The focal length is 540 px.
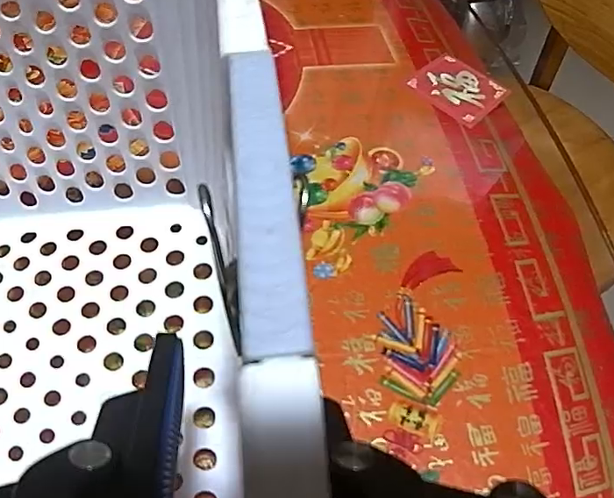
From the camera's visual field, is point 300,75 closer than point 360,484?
No

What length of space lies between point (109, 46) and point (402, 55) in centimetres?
20.6

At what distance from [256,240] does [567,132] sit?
908 millimetres

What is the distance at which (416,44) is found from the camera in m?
0.337

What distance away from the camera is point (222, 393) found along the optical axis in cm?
19.0

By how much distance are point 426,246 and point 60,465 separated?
7.66 inches

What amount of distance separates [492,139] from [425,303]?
0.115m

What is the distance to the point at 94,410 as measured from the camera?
179 mm

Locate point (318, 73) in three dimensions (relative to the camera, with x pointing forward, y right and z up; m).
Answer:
(0.313, 0.009, 0.105)

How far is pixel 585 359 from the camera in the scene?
0.684 ft

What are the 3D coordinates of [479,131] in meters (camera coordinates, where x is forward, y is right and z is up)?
(0.287, 0.098, 0.064)

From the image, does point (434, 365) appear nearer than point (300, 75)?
Yes

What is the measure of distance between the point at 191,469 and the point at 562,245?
194 millimetres

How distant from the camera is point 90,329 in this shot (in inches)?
7.83

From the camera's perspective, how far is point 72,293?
209 millimetres

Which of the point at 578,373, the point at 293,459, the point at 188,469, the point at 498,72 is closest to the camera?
the point at 293,459

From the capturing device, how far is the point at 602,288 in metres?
0.229

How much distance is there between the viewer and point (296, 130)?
0.926 ft

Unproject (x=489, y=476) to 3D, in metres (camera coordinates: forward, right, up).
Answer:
(0.181, 0.070, -0.084)

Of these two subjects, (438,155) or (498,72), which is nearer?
(438,155)

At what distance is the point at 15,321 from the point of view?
197 millimetres

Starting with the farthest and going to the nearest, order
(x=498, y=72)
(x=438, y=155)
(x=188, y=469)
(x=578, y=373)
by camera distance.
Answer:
(x=498, y=72) → (x=438, y=155) → (x=578, y=373) → (x=188, y=469)

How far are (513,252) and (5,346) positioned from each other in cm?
22.6
